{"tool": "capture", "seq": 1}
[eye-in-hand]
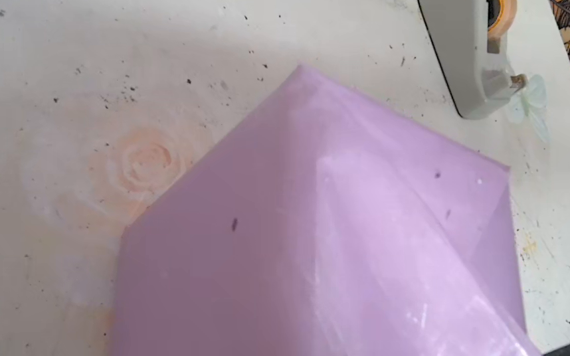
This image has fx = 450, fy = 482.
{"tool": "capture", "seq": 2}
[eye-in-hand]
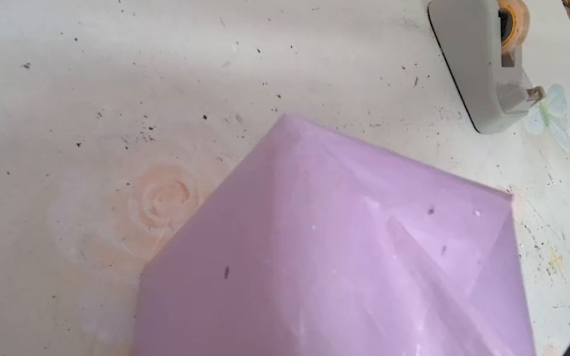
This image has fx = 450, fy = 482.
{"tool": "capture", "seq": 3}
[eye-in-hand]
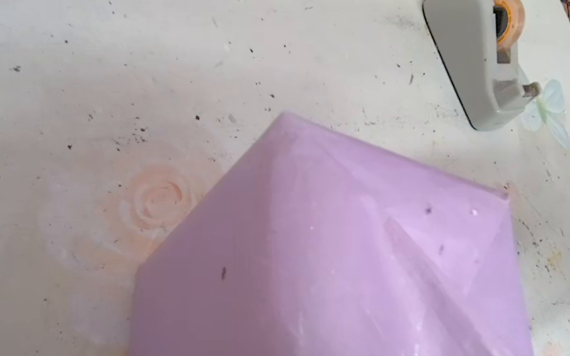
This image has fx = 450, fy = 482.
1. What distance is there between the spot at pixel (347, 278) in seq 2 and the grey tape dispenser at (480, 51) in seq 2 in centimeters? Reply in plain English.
Measured point to point, the spot at pixel (347, 278) in seq 2 and the grey tape dispenser at (480, 51) in seq 2 are 33 centimeters apart.
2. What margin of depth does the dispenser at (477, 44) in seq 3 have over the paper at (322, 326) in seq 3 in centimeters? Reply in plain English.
With the paper at (322, 326) in seq 3 set to zero depth, the dispenser at (477, 44) in seq 3 sits at 27 centimeters.
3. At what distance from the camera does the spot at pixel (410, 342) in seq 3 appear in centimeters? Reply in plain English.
Measured from the camera, the spot at pixel (410, 342) in seq 3 is 9 centimeters away.
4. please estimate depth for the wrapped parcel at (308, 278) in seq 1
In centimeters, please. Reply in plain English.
Along the camera's viewing axis, the wrapped parcel at (308, 278) in seq 1 is 8 centimeters out.
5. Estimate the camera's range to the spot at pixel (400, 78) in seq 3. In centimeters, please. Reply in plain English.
From the look of it, the spot at pixel (400, 78) in seq 3 is 34 centimeters from the camera.
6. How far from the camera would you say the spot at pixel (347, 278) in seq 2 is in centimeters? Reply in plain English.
The range from the camera to the spot at pixel (347, 278) in seq 2 is 9 centimeters.
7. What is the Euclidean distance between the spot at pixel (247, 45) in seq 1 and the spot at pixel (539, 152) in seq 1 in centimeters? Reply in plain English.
The distance separating the spot at pixel (247, 45) in seq 1 and the spot at pixel (539, 152) in seq 1 is roughly 33 centimeters.
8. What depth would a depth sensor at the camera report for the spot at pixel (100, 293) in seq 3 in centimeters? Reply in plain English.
The camera sees the spot at pixel (100, 293) in seq 3 at a depth of 19 centimeters.
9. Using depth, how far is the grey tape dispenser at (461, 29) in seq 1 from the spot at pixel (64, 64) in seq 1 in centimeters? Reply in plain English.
The distance separating the grey tape dispenser at (461, 29) in seq 1 and the spot at pixel (64, 64) in seq 1 is roughly 29 centimeters.
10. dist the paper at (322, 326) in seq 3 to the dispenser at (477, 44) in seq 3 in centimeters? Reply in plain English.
The distance from the paper at (322, 326) in seq 3 to the dispenser at (477, 44) in seq 3 is 34 centimeters.
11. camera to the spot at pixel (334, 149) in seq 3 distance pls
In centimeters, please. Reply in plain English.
The distance from the camera to the spot at pixel (334, 149) in seq 3 comes out to 10 centimeters.
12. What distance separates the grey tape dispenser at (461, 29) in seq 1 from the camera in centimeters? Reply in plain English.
The grey tape dispenser at (461, 29) in seq 1 is at a depth of 36 centimeters.
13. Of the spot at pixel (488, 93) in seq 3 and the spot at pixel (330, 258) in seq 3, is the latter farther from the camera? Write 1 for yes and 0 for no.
0
